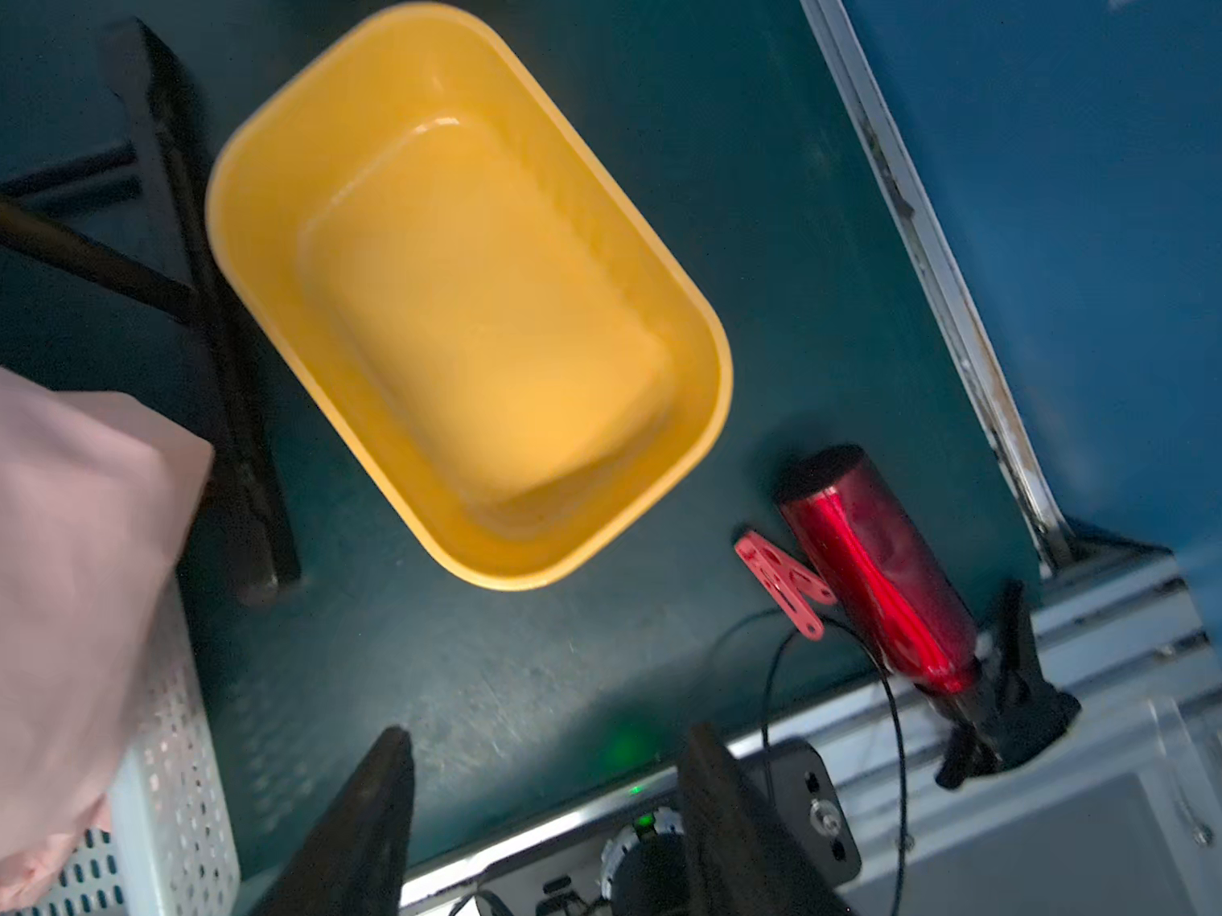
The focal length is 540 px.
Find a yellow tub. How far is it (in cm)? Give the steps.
Pixel: (709, 333)
Edges: (297, 76), (638, 519)
Span in pixels = sqrt((638 - 297)**2 + (519 - 76)**2) = 559 px
Physical span ~ 25.7 cm
Distance from the camera = focal length * physical span / span in pixels = 540 * 25.7 / 559 = 24.8 cm
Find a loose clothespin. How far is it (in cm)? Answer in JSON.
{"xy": [779, 585], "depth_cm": 30.5}
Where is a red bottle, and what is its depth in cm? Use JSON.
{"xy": [874, 569], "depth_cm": 26.7}
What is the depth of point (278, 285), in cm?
29.0
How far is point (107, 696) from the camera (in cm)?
17.0
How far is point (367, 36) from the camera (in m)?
0.26
